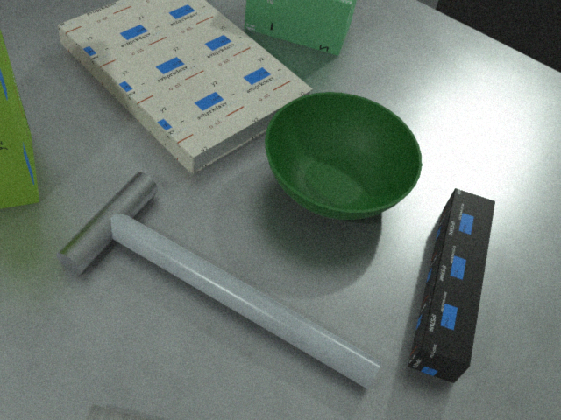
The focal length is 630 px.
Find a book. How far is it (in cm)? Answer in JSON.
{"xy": [183, 73], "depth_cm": 68.1}
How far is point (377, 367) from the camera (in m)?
0.508
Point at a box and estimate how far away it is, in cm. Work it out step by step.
Pixel: (453, 288)
Opposite edges: (427, 279), (481, 291)
Span in the image = √((481 - 427)² + (291 - 279)²) = 55 px
Physical span ≈ 4.9 cm
Distance from the camera = focal length × physical span / span in the image = 630 × 4.9 / 55 = 56.1 cm
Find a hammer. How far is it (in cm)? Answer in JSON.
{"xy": [208, 279], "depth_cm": 53.9}
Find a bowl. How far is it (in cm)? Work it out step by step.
Pixel: (342, 155)
Opposite edges: (266, 155), (421, 155)
Span in the image = 421 - 266 = 155 px
Physical span ≈ 15.2 cm
Distance from the camera = focal length × physical span / span in the image = 630 × 15.2 / 155 = 61.8 cm
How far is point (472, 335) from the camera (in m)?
0.521
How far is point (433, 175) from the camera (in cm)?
67.4
